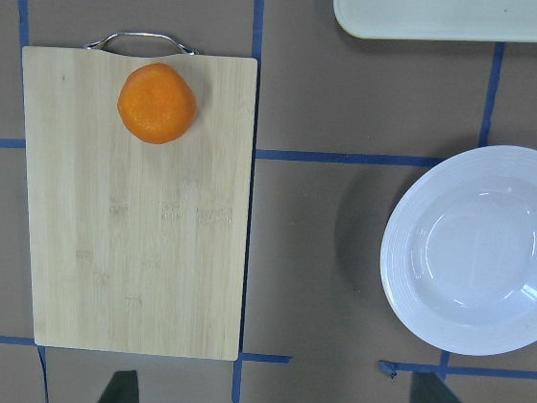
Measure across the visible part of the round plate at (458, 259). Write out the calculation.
Physical span ≈ 21.3 cm
Edge pixels: (458, 155), (458, 352)
Apparent span = 352 − 155 = 197 px
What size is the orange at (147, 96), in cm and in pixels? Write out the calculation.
Physical span ≈ 6.8 cm
Edge pixels: (128, 77), (183, 132)
Apparent span = √((183 − 128)² + (132 − 77)²) = 78 px
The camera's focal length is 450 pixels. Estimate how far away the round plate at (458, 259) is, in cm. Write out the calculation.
Distance from the camera = focal length × physical span ÷ apparent span = 450 × 21.3 ÷ 197 = 48.7 cm
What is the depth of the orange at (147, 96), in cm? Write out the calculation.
Distance from the camera = focal length × physical span ÷ apparent span = 450 × 6.8 ÷ 78 = 39.2 cm
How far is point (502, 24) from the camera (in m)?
0.435
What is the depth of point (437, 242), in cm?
48.2
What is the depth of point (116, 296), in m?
0.511
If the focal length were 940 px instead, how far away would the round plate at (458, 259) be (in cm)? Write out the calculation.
Distance from the camera = focal length × physical span ÷ apparent span = 940 × 21.3 ÷ 197 = 101.6 cm
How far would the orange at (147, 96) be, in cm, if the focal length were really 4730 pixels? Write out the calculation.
Distance from the camera = focal length × physical span ÷ apparent span = 4730 × 6.8 ÷ 78 = 412.4 cm
